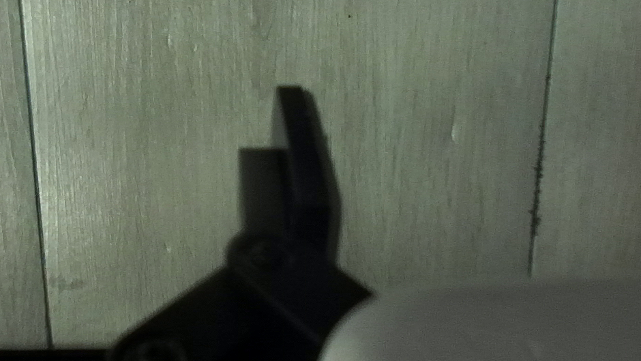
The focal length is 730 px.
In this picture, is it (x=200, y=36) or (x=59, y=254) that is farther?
(x=59, y=254)

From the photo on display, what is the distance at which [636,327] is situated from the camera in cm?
8.4

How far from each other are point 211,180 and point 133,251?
2.77 inches

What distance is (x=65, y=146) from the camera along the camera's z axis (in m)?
0.435

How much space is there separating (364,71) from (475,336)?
366mm

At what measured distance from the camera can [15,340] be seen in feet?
1.569

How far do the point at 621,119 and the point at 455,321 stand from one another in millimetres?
420

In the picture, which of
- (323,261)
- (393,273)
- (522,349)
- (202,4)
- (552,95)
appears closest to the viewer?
(522,349)

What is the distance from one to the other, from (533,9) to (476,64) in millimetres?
44

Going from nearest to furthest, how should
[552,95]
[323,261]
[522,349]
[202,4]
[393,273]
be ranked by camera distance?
[522,349] < [323,261] < [202,4] < [552,95] < [393,273]

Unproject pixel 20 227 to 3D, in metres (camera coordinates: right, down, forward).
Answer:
(-0.191, 0.031, 0.450)

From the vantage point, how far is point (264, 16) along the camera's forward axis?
42.0 cm

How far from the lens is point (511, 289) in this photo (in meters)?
0.087

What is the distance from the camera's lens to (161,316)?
0.104 metres

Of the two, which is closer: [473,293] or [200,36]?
[473,293]

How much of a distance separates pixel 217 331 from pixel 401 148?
14.25 inches

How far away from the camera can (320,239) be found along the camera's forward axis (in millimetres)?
115

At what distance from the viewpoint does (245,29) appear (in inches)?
16.57

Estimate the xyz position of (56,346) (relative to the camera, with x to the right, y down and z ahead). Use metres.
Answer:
(-0.176, 0.111, 0.482)

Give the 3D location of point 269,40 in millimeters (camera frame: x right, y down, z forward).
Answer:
(-30, -82, 425)

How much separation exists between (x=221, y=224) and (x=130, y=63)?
0.383 ft

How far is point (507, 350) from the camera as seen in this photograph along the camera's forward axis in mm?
80
